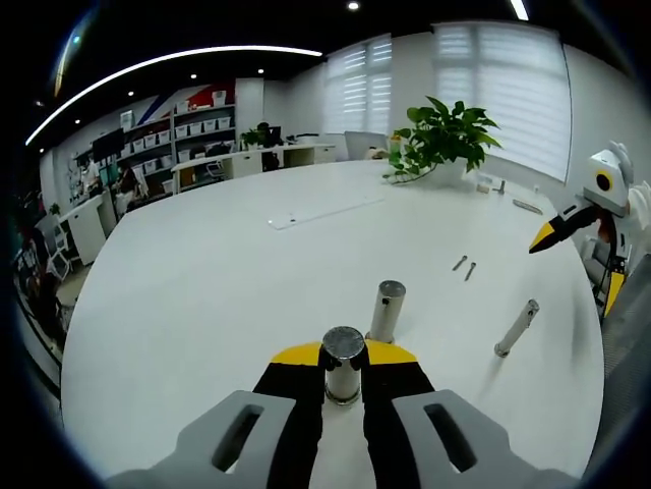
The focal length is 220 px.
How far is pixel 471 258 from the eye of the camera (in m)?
0.301

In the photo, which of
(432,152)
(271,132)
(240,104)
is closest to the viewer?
(432,152)

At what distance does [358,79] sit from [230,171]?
2525 millimetres

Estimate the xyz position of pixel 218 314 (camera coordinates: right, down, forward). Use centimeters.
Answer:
(-12.9, 7.0, 19.6)

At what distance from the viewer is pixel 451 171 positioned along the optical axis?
2.274 ft

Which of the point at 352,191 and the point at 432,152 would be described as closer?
the point at 352,191

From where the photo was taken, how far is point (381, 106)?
2648 millimetres

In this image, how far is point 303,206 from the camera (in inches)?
18.92

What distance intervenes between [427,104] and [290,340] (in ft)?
9.629

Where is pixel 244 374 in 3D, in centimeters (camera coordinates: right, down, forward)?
(-7.7, 10.3, 14.2)

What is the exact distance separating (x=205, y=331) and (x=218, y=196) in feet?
1.774

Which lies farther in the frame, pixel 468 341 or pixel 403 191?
pixel 403 191

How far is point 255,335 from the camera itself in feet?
0.587

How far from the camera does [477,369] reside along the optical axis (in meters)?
0.141

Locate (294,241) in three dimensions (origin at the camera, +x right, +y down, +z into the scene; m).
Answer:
(-0.070, -0.010, 0.335)

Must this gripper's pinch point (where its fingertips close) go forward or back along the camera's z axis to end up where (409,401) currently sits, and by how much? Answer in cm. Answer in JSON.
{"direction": "back", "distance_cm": 6.2}

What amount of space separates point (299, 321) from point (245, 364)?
0.224 feet

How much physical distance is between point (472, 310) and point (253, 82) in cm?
594.5

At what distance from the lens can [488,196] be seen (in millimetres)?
719

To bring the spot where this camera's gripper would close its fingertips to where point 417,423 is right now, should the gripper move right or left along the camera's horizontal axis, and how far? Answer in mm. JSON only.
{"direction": "right", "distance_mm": 19}

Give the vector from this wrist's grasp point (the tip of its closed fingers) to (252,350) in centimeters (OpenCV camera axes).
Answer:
(-8.0, 3.2, 4.8)

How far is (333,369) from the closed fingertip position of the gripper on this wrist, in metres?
0.018

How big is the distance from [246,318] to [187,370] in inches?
3.31

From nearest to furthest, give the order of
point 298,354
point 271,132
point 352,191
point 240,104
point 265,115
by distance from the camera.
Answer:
point 298,354
point 352,191
point 271,132
point 240,104
point 265,115

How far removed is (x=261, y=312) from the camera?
20.5 centimetres

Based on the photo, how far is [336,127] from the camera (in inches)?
139.17

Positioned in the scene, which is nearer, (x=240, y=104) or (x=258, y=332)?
(x=258, y=332)
